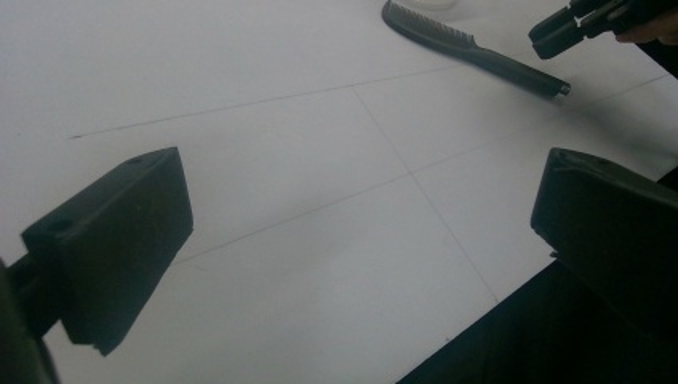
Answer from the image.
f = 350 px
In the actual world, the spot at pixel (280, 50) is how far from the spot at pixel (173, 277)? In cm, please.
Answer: 19.9cm
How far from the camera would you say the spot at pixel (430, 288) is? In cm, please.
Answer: 22.0cm
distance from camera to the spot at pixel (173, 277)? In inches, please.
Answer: 6.9in
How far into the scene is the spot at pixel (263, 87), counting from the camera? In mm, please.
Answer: 261mm
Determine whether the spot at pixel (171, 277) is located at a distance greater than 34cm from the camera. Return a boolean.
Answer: false
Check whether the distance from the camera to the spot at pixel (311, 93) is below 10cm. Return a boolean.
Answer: false
